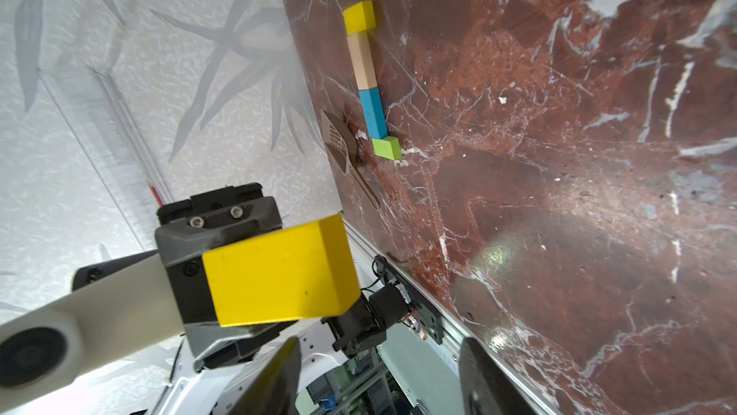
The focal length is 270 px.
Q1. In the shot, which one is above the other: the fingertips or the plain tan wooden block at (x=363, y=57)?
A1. the plain tan wooden block at (x=363, y=57)

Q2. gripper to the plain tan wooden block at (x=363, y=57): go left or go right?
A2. left

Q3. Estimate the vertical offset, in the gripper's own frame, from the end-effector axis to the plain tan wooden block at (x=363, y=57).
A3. up 7.7 cm

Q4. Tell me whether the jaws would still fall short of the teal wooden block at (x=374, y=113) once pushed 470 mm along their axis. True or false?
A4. false

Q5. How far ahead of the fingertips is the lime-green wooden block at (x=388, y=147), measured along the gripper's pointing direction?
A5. about 27.7 cm

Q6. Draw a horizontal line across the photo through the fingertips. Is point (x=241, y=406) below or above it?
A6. below

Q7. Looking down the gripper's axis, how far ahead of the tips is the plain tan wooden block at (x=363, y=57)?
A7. about 29.6 cm

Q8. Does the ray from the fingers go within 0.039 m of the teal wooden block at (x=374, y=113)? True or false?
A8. true

